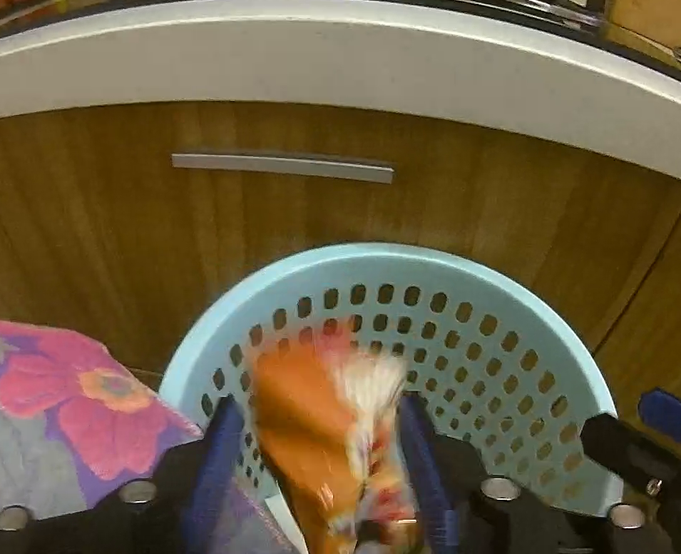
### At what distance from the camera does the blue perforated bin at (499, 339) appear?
I'd estimate 12.2 inches.

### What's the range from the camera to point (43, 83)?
It's roughly 8.9 inches from the lens.

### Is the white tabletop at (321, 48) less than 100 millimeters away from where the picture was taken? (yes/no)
No.

